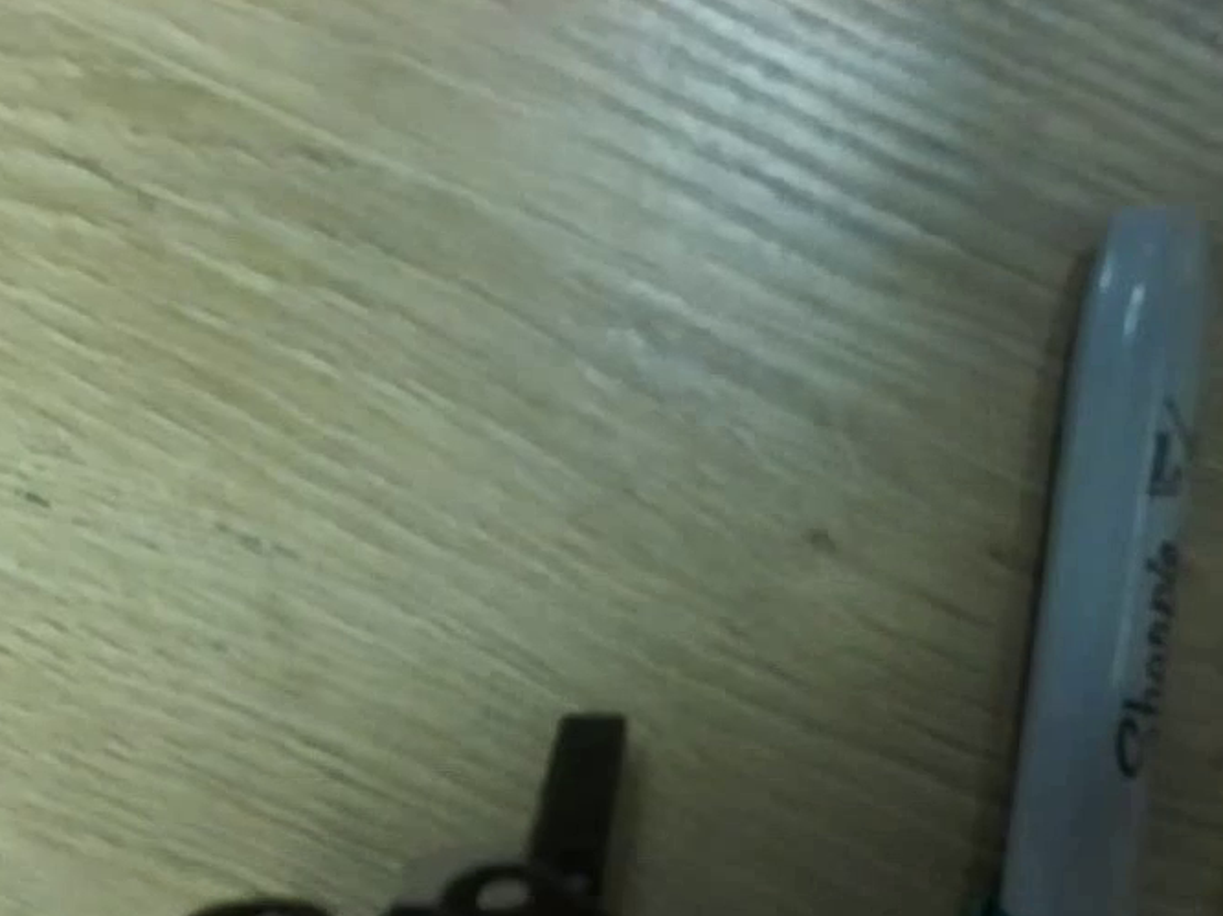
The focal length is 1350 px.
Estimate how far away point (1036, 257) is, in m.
0.17
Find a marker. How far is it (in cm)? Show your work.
Position in the image: (1104, 610)
Endpoints: (1032, 628), (1167, 645)
Apparent size = √((1167 − 1032)² + (645 − 628)²) = 136 px
Physical size ≈ 1.6 cm
Depth = focal length × physical size ÷ apparent size = 1350 × 1.6 ÷ 136 = 15.9 cm
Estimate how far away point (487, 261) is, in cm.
17.7
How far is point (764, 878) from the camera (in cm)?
18.4
